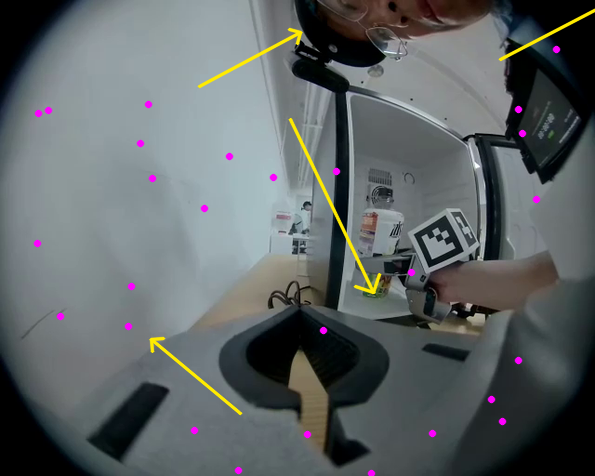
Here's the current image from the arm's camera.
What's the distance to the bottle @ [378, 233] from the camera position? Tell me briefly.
About 245mm from the camera.
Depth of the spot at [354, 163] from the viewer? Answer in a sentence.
I'd say 393mm.
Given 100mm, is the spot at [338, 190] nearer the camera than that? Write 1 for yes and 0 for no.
0
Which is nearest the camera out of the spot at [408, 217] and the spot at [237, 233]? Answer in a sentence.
Pretty sure it's the spot at [408, 217].
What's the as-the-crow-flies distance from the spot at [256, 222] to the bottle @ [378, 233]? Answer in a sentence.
That's roughly 1036mm.
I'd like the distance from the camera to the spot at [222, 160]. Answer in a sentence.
I'd say 514mm.
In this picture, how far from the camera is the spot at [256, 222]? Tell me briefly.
Close to 1141mm.
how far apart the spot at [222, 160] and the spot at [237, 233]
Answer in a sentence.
The distance is about 396mm.
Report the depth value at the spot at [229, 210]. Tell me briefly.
Maybe 638mm.
